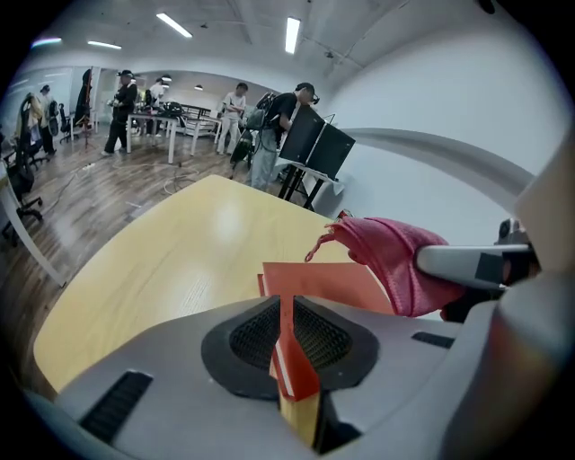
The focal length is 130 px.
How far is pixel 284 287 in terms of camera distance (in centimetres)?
17.1

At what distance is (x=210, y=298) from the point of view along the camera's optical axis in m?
0.151

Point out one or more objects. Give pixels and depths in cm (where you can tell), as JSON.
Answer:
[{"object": "book", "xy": [324, 283], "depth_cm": 20.5}, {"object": "cloth", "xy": [396, 260]}]

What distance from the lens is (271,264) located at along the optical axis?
194 mm

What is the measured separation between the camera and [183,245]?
0.621ft

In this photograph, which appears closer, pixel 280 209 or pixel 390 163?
pixel 280 209

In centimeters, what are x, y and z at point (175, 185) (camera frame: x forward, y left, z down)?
(140.2, 143.1, -55.7)

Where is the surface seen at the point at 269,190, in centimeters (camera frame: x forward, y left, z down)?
(245.4, 32.3, -72.7)

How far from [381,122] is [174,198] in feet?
6.047

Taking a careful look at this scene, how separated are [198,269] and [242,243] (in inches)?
3.66

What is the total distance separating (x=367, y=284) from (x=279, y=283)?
189mm

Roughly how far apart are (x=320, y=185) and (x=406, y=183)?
104.6cm

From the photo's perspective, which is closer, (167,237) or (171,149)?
(167,237)

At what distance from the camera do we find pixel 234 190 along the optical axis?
0.399 m

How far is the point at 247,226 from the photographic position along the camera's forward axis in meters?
0.292

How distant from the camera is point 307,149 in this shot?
3.889 feet

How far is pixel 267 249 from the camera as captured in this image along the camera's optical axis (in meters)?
0.264
